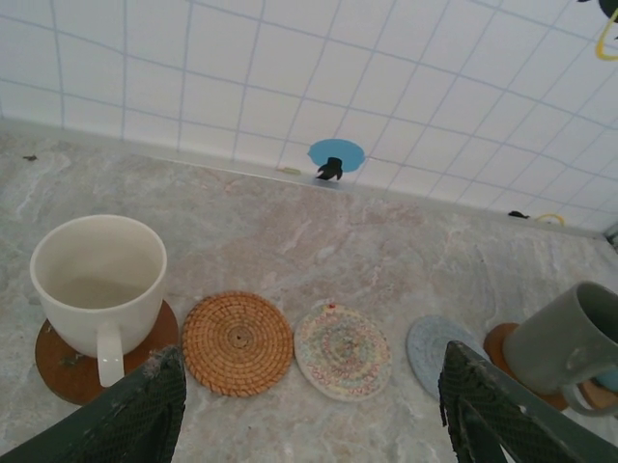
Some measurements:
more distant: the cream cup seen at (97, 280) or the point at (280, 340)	The point at (280, 340).
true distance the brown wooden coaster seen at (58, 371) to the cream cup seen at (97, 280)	7 cm.
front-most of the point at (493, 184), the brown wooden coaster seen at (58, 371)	The brown wooden coaster seen at (58, 371).
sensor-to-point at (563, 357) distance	38 cm.
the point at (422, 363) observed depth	41 cm.
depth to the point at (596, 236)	77 cm.
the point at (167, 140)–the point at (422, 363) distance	44 cm.
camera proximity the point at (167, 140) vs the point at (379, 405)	The point at (379, 405).
